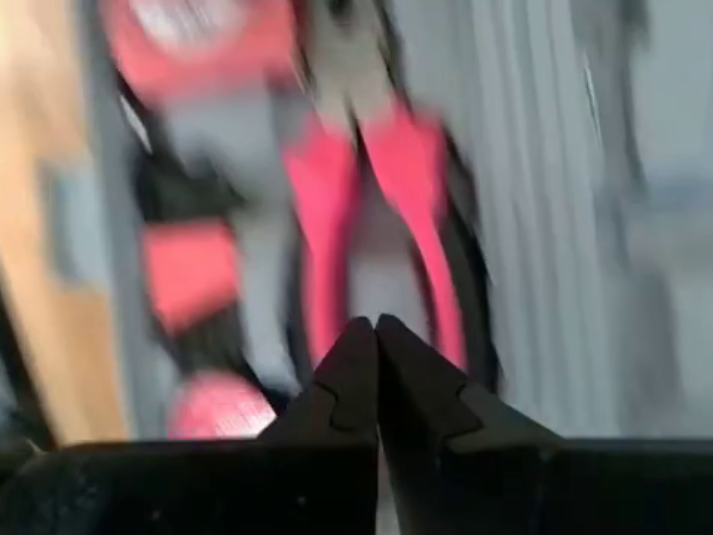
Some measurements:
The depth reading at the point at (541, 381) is 13.9 cm.
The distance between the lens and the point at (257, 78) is 15.4 cm.
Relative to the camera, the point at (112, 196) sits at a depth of 17.3 cm.
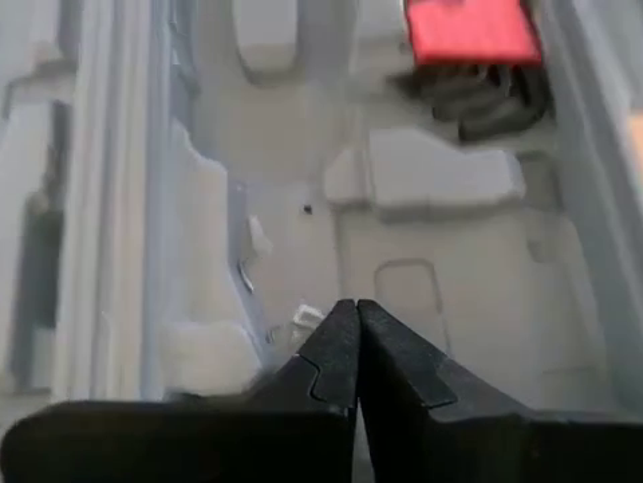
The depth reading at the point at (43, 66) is 14.6 cm.
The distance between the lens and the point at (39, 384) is 11.1 cm.
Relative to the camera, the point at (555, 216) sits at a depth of 12.7 cm.
